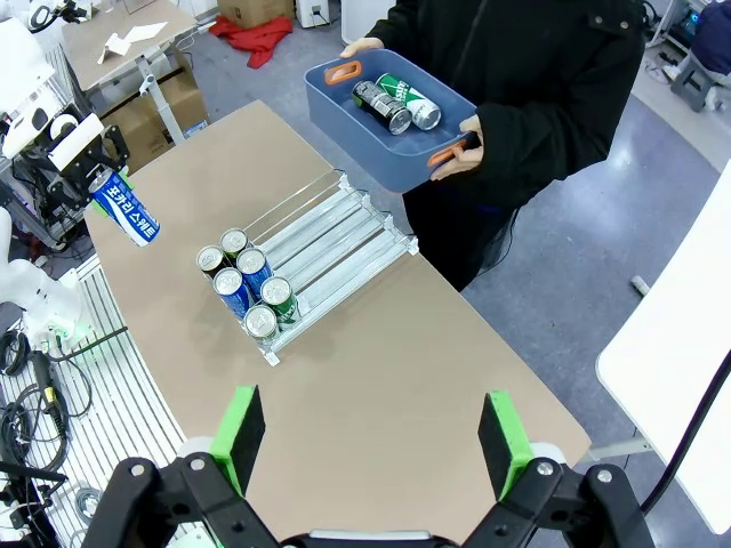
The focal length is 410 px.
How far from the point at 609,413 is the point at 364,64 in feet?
5.566

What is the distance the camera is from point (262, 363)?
75.4 cm

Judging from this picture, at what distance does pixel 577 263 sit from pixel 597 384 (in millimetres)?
607

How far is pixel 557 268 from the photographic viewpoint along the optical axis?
1.832 meters

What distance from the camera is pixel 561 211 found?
6.450 ft

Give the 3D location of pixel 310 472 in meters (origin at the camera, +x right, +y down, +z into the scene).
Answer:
(-0.094, 0.329, 0.669)

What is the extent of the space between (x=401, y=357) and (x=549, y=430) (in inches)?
12.64

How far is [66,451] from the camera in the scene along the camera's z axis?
0.783 metres

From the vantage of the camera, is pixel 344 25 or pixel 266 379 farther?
pixel 344 25

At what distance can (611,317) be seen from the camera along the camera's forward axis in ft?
5.639

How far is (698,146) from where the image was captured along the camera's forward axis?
224.8cm

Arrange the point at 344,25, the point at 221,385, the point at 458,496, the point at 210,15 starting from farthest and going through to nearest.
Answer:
1. the point at 210,15
2. the point at 344,25
3. the point at 221,385
4. the point at 458,496

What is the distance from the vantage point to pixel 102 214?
91.6 centimetres

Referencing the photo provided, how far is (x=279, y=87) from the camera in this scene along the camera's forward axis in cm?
236.5

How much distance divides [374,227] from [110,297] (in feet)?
2.380

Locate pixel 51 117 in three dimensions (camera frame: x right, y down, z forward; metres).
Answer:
(-0.392, -0.212, 0.376)

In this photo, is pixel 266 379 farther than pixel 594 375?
No

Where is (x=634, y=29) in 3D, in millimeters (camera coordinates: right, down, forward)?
(421, -399, 443)

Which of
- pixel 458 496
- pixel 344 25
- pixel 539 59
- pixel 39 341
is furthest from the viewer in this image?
pixel 344 25

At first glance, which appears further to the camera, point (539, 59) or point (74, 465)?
point (74, 465)

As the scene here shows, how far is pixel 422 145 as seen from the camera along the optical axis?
0.689 metres

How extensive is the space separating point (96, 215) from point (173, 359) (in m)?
0.491

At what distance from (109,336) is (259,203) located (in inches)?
19.78
